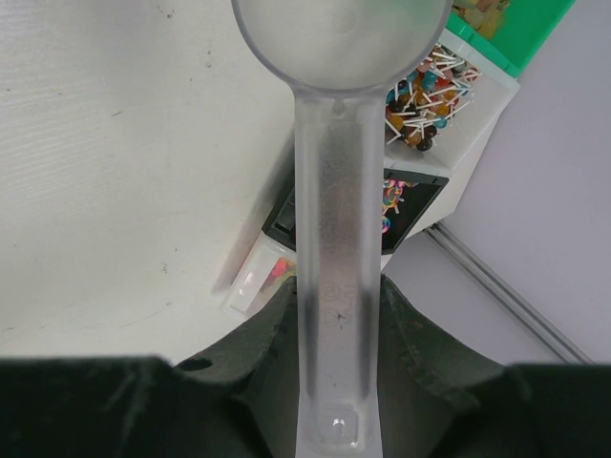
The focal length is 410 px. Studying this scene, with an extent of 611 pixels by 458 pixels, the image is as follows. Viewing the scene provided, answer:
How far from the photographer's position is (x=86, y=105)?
275 mm

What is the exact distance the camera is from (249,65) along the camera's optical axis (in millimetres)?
320

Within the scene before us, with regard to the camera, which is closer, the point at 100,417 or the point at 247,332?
the point at 100,417

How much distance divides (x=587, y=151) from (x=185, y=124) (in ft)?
1.650

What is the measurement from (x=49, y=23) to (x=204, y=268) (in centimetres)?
27.0

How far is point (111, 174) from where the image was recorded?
31.8 centimetres

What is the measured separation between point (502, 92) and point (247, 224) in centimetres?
30.0

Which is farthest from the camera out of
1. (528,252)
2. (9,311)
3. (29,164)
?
(528,252)

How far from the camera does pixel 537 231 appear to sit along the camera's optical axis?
2.037ft

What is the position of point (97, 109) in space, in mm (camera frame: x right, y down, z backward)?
(-134, -78, -281)

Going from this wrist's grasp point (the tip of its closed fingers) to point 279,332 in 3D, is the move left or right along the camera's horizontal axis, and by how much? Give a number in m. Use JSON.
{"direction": "left", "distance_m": 0.018}

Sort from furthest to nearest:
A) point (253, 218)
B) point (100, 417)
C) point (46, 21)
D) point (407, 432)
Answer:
point (253, 218) → point (46, 21) → point (407, 432) → point (100, 417)

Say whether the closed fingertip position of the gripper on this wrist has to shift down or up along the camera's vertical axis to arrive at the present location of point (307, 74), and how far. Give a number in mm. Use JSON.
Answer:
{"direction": "up", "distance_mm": 58}

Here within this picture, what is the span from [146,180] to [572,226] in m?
0.565

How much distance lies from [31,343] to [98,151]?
0.203 metres

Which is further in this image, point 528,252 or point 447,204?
point 447,204

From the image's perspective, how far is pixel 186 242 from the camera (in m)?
0.412

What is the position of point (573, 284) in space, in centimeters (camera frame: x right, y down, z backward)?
(41.3, 8.6, -59.6)

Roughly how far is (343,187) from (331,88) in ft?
0.089

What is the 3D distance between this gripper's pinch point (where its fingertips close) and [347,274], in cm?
2.9

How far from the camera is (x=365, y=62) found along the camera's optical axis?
10.1cm

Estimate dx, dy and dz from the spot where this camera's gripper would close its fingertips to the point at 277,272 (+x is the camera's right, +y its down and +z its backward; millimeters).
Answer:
(-46, 34, -358)

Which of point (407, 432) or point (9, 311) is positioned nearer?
point (407, 432)

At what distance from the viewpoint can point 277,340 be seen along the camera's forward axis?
8.7cm

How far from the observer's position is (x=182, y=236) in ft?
1.327

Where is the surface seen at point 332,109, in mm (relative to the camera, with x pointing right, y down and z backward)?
(7, -32, -110)

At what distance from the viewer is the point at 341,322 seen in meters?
0.122
